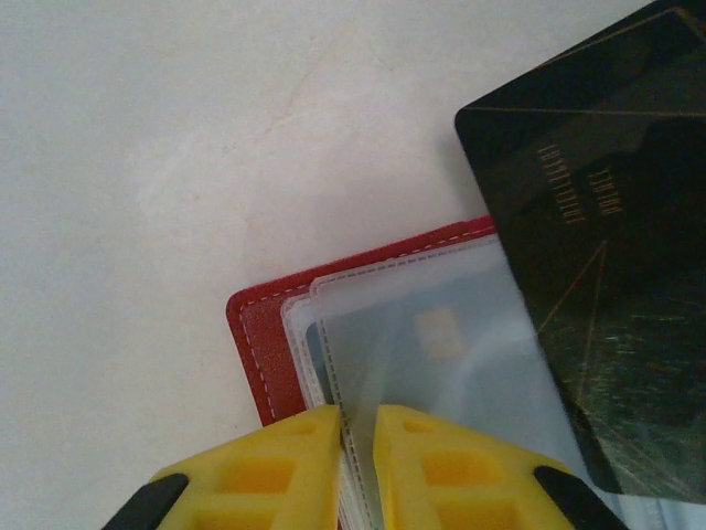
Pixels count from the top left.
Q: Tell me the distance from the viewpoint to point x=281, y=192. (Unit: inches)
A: 4.0
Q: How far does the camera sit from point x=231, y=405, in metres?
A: 0.107
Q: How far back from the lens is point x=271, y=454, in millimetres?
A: 70
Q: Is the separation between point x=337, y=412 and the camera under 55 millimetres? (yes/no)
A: No
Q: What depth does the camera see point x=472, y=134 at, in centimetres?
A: 8.9
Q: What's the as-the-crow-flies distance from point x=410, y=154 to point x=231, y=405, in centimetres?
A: 7.4
